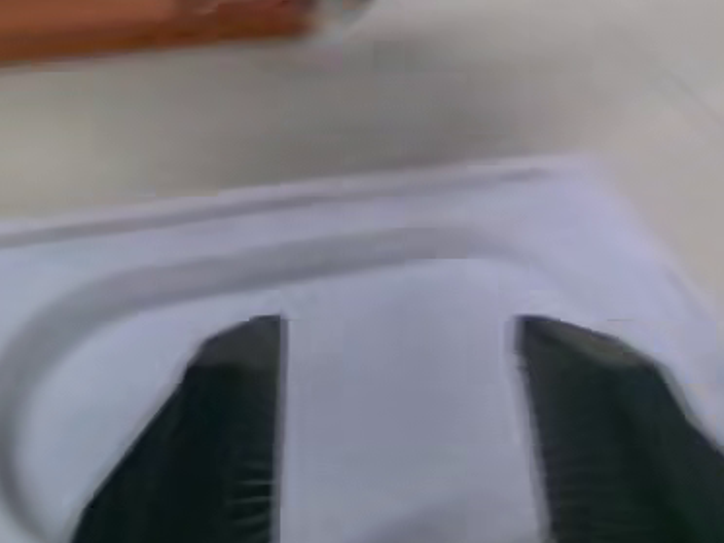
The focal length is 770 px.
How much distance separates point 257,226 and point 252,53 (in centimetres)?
9.4

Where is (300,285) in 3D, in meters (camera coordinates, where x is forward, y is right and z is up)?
(0.190, -0.015, -0.003)

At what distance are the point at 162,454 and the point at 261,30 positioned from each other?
0.758ft

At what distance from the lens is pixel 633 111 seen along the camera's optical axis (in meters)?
0.297

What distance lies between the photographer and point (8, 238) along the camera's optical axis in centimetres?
18.1

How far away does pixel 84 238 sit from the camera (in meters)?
0.187

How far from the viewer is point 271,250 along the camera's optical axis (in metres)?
0.198

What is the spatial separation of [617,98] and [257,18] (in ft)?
0.462

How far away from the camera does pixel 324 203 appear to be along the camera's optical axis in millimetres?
217

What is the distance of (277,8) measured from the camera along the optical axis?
27.5cm

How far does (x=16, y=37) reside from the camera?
23.4cm

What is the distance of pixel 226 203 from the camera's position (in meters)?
0.208

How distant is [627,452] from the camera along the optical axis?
2.74 inches

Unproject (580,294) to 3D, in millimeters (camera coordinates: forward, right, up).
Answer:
(214, 60, -6)

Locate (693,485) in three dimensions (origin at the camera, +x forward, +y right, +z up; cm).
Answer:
(6.5, 2.8, -1.8)
